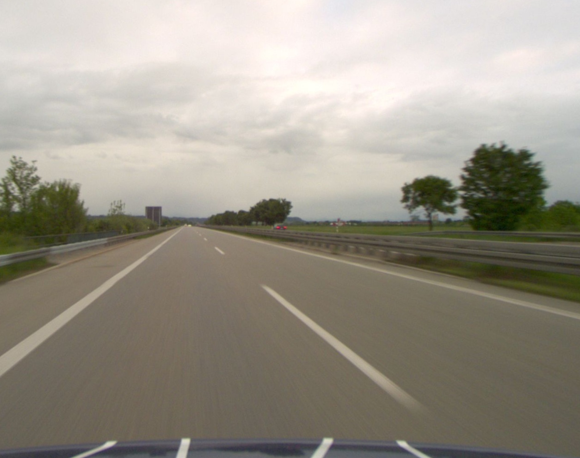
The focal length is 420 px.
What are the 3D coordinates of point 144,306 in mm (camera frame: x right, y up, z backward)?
(-3001, -1580, -8128)

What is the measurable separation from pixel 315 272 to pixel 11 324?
9.09 meters

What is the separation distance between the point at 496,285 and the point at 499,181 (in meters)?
37.9

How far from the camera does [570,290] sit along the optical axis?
402 inches

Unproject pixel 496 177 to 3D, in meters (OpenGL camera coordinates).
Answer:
(18.12, 4.78, -45.27)

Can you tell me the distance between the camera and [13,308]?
758 cm

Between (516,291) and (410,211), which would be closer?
(516,291)

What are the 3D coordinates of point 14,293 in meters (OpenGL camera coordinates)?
(-6.96, -1.66, -9.31)

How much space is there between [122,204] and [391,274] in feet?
157

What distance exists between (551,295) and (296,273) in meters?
6.15

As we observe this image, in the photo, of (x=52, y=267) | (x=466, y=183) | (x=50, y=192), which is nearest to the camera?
(x=52, y=267)

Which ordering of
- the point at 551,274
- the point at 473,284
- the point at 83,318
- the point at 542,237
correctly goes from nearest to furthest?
1. the point at 83,318
2. the point at 551,274
3. the point at 473,284
4. the point at 542,237

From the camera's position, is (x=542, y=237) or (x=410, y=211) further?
(x=410, y=211)

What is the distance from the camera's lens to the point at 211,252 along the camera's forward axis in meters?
22.3

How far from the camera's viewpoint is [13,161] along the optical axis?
123ft

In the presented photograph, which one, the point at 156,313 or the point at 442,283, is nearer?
the point at 156,313

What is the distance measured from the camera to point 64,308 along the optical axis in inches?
303

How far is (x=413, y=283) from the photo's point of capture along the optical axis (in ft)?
37.9

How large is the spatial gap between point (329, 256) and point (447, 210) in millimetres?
39374

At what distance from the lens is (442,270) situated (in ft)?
43.6

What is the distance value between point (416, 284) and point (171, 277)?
6.73 meters

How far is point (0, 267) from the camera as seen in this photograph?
1060cm

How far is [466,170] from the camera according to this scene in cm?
4723
